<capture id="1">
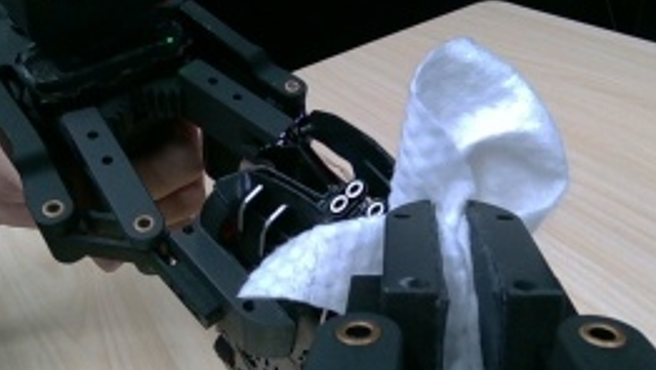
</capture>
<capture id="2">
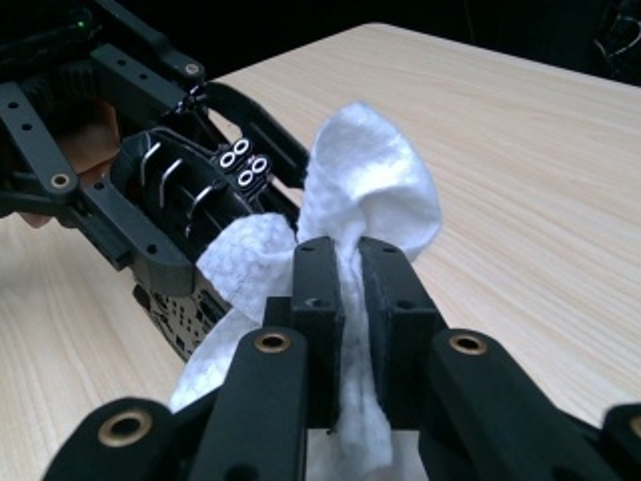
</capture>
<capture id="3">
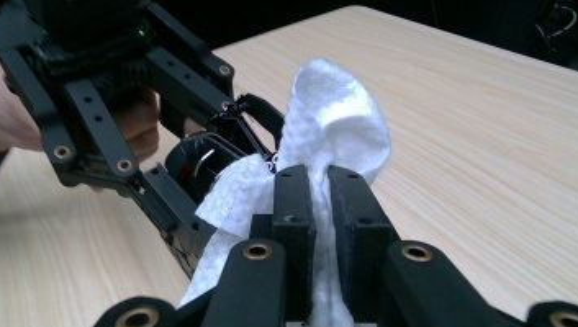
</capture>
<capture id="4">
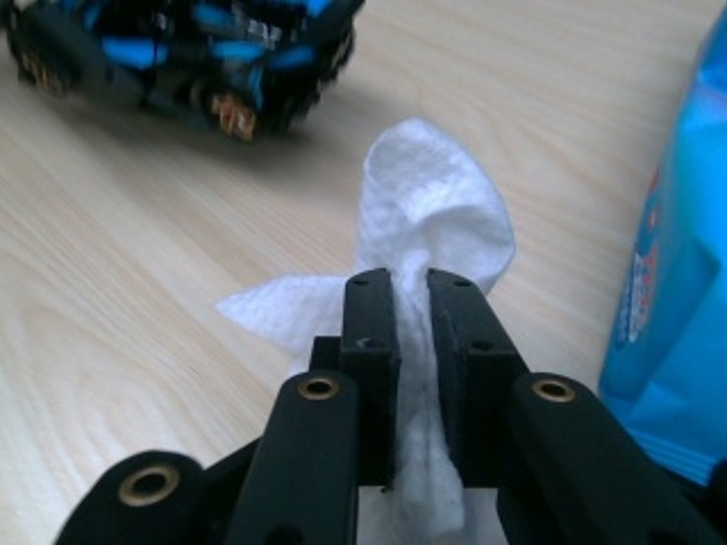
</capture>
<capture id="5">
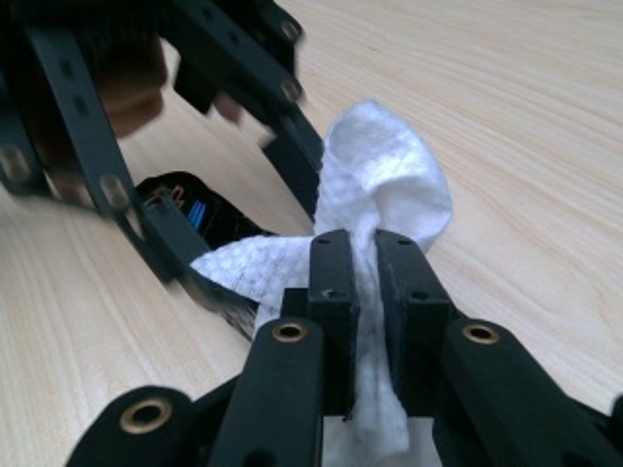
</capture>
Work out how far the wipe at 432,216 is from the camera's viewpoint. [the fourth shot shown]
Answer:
About 12.3cm.
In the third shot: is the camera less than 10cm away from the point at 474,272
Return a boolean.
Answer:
False
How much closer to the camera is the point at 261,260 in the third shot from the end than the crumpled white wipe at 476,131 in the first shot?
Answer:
6.9cm.
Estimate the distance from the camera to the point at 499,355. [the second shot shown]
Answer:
About 6.5cm.
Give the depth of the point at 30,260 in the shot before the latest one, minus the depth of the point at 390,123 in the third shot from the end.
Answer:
-17.8cm.
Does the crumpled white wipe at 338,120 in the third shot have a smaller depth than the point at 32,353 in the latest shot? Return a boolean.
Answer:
True
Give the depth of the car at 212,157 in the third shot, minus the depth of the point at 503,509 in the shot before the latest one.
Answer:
7.3cm.
